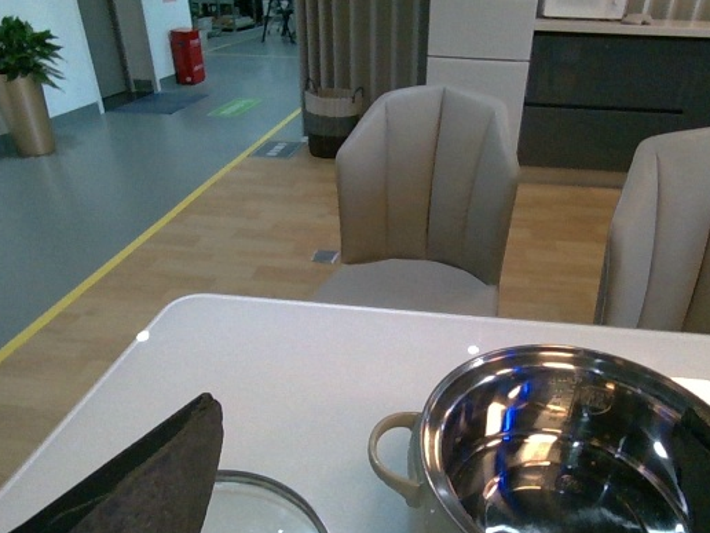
What's the camera's distance to the pot at pixel (541,490) (cm)?
Answer: around 46.6 cm
In the tool frame, what's the up-or-down component of the offset to the pot at pixel (541,490) from the tool axis (cm)?
Answer: 30.2 cm down
Would you say the pot at pixel (541,490) is left or right of the gripper?
Answer: right
